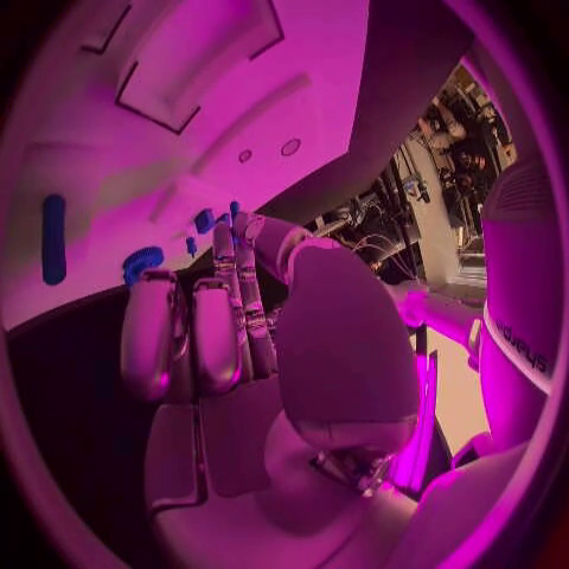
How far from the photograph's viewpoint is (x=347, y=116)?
13.1 centimetres

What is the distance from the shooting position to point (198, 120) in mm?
76

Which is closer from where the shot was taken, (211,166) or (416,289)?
(211,166)

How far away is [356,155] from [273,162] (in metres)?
0.188

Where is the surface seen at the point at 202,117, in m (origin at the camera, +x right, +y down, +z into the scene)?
(-0.051, -0.088, 0.075)

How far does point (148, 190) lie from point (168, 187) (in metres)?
0.019

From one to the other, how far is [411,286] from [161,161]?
0.626 meters

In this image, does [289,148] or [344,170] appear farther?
[344,170]

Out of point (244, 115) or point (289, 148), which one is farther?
point (289, 148)

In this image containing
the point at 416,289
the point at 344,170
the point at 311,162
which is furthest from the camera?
the point at 416,289

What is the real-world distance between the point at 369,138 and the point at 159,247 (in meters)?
0.347

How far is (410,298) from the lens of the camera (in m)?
0.411

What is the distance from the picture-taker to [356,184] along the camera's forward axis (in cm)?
41.6

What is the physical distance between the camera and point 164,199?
11.9 cm

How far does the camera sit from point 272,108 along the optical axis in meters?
0.091

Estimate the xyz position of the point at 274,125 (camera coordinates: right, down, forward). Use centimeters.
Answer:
(-0.5, -10.6, 10.8)

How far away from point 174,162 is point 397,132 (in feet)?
1.121

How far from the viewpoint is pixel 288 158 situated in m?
0.164

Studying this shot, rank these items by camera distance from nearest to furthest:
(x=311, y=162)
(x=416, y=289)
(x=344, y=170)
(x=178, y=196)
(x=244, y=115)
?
(x=244, y=115), (x=178, y=196), (x=311, y=162), (x=344, y=170), (x=416, y=289)

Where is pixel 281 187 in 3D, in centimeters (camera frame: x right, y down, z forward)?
(0.3, -12.1, 23.3)

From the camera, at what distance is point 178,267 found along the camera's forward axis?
11.89 inches

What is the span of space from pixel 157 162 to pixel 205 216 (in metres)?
0.086

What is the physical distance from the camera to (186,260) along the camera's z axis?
0.298m
